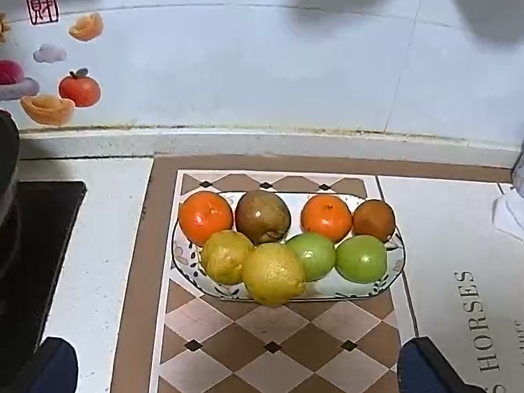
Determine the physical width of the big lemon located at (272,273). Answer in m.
~0.058 meters
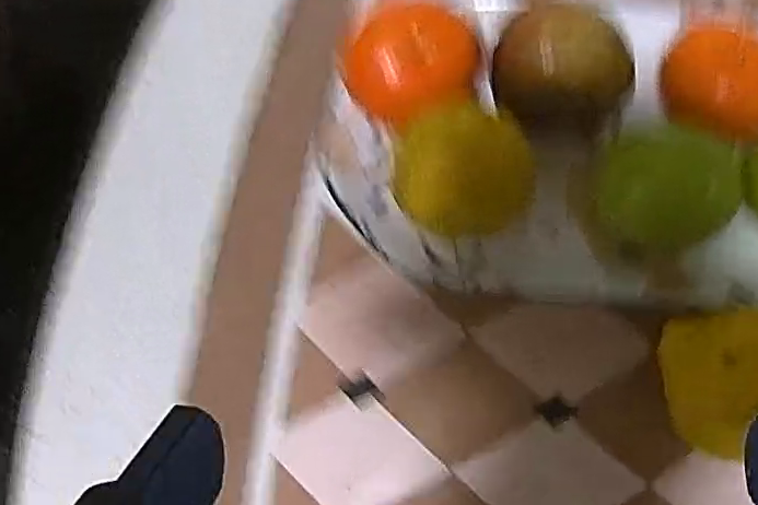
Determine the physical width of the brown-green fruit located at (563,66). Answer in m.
~0.062 meters
